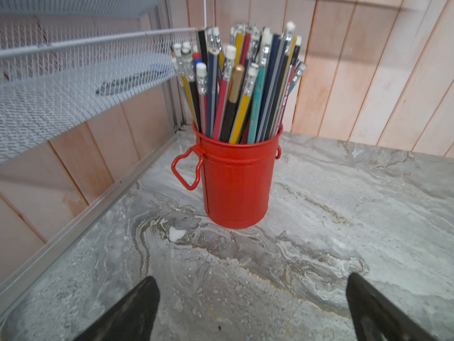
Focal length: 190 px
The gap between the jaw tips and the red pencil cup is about 11.1 cm.
